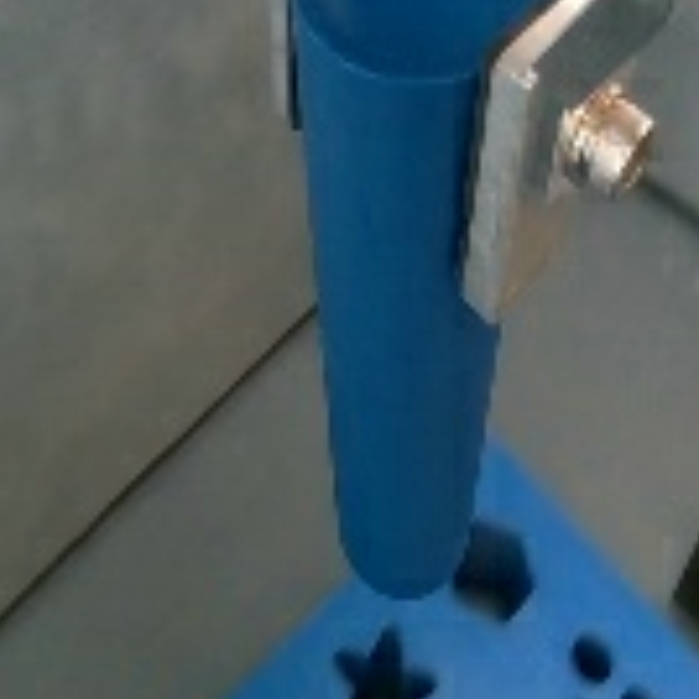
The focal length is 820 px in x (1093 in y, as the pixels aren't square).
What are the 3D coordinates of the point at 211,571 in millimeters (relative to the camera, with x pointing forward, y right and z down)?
(440, -74, 89)

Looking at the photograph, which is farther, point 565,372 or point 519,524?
point 565,372

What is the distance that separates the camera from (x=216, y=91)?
0.493 meters

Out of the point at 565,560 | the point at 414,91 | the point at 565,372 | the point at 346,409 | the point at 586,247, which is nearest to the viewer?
the point at 414,91

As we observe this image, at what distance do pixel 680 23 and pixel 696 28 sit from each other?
1.2 cm

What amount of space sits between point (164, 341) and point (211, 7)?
15.5 centimetres

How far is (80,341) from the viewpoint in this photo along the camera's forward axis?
44.5cm

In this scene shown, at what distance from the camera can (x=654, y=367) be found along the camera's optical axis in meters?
0.522

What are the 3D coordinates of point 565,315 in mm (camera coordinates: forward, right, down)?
(543, 144, -17)

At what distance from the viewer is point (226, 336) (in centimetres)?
49.6

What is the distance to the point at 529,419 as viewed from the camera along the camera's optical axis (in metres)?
0.498

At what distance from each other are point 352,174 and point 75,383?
1.143 feet

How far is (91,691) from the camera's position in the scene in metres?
0.405

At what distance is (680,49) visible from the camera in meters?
0.597

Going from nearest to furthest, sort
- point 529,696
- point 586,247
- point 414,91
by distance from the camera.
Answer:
1. point 414,91
2. point 529,696
3. point 586,247

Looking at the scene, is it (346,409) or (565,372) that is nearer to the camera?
(346,409)

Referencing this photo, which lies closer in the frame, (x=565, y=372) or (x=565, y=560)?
(x=565, y=560)

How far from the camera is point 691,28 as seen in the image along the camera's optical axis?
0.594 meters

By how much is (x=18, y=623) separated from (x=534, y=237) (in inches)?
14.78

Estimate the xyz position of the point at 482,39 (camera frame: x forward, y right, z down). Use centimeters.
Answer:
(11.8, 1.9, -3.4)

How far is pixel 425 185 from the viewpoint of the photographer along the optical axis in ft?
0.413

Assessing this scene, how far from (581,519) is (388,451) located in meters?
0.314

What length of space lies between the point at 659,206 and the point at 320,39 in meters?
0.540
